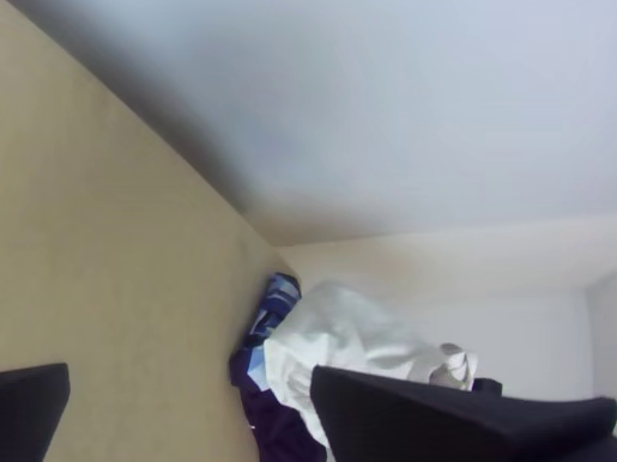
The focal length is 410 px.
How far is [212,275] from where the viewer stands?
1.449ft

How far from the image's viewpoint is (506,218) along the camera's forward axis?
994 mm

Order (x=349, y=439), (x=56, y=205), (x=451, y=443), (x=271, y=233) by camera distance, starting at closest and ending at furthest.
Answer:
(x=451, y=443), (x=349, y=439), (x=56, y=205), (x=271, y=233)

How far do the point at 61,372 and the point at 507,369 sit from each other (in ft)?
6.758

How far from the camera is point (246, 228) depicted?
56.0 cm

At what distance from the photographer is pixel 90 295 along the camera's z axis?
0.248 meters

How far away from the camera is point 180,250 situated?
1.238ft

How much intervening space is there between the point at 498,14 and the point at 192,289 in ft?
1.597

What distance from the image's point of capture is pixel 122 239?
292 mm

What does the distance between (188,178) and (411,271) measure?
2.897ft

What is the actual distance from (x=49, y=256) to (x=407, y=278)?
1071mm

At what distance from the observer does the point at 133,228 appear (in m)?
0.308

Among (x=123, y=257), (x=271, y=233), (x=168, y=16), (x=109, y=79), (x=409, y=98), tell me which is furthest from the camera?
(x=271, y=233)

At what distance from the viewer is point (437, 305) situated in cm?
135.1

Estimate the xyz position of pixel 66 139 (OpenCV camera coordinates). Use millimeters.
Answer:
(-160, -67, 242)

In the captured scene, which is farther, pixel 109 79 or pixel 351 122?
pixel 351 122

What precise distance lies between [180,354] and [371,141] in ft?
1.575

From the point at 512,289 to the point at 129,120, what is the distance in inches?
61.52

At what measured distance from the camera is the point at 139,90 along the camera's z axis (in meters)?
0.524

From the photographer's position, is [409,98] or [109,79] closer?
[109,79]

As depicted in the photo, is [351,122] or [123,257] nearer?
[123,257]

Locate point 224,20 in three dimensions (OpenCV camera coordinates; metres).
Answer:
(-0.081, -0.245, 0.431)

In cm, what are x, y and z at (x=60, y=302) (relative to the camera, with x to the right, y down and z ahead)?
(-15.1, 4.3, 21.9)
